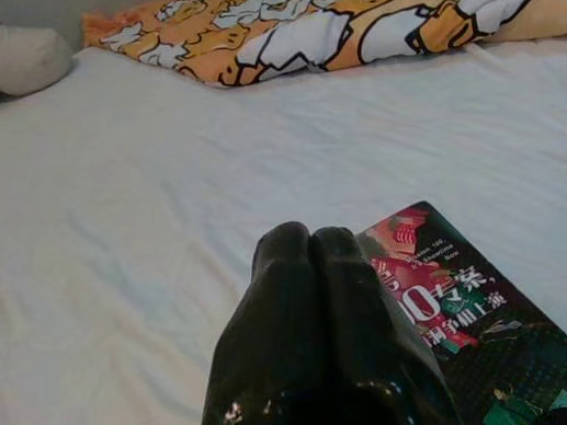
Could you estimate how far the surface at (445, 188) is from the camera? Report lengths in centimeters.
approximately 36.1 centimeters

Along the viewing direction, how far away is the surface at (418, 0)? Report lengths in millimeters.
approximately 535 millimeters

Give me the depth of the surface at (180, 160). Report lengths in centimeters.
approximately 52.0 centimeters

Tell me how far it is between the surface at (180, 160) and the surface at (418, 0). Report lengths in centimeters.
approximately 34.9 centimeters

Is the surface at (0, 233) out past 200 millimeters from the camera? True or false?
true

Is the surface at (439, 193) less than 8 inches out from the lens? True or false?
false

